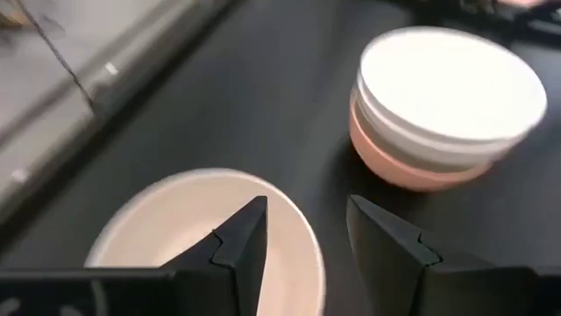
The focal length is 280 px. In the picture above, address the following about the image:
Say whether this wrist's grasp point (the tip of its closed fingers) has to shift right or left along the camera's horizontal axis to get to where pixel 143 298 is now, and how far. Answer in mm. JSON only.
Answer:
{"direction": "left", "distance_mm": 28}

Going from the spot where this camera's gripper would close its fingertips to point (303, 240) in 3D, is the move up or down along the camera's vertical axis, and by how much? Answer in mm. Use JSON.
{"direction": "down", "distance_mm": 50}

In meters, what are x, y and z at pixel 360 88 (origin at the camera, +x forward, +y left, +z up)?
(0.275, -0.076, 0.070)

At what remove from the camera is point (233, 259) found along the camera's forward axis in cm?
6.1

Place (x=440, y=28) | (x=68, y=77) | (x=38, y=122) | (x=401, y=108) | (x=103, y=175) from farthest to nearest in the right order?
(x=440, y=28), (x=68, y=77), (x=38, y=122), (x=103, y=175), (x=401, y=108)

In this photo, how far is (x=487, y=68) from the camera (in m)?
0.272

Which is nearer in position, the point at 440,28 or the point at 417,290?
the point at 417,290

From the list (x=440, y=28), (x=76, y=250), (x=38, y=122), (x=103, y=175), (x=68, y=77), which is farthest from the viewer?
(x=440, y=28)

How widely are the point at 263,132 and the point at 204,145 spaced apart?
0.255 feet

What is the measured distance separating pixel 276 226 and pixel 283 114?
6.96 inches

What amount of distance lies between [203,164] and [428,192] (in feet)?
0.894

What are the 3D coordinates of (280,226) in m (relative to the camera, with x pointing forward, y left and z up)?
(0.270, 0.002, -0.063)

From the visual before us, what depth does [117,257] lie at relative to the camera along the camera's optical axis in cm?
22.5

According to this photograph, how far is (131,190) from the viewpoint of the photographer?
322mm

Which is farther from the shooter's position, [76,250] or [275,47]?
[275,47]

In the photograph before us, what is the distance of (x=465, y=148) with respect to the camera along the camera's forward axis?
0.230 metres

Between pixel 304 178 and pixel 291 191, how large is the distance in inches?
0.95

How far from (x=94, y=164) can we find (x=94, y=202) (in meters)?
0.052

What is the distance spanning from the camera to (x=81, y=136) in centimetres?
34.9

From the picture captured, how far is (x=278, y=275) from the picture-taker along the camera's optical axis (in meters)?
0.273

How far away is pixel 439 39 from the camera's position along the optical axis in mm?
301

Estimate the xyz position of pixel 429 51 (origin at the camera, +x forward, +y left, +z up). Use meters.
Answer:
(0.296, -0.154, 0.115)

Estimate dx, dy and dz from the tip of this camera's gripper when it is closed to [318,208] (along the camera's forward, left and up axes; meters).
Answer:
(0.211, -0.031, -0.035)

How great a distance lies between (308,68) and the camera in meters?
0.452

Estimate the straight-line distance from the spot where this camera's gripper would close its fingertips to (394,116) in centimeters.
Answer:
16.6

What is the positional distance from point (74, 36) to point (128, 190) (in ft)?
1.160
